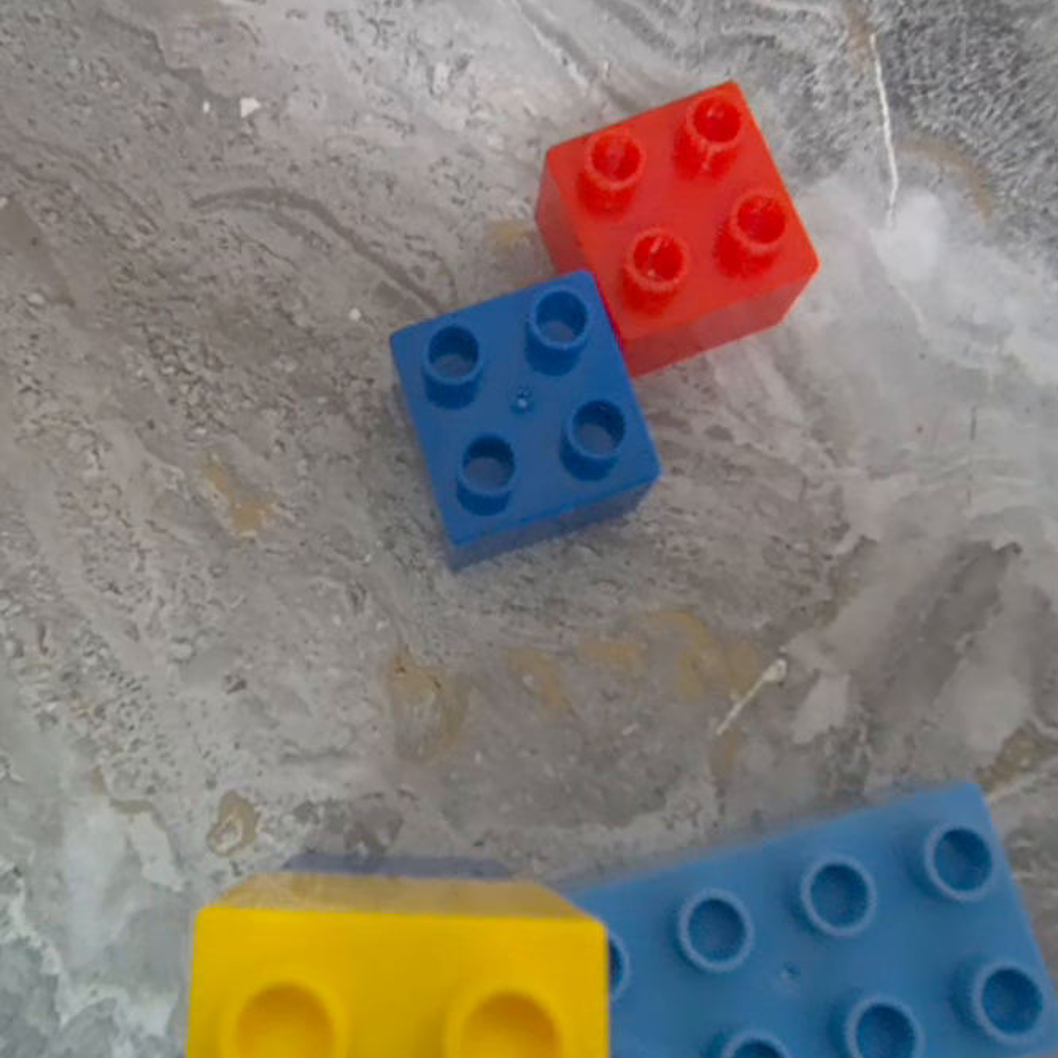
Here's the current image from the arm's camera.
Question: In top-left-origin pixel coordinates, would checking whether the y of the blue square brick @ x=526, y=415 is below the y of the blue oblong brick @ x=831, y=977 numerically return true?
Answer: Yes.

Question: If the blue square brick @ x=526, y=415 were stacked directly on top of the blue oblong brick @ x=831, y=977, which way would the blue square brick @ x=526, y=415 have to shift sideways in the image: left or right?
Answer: Right.

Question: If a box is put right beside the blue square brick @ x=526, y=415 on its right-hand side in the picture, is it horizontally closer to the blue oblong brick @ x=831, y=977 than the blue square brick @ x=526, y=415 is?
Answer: Yes.

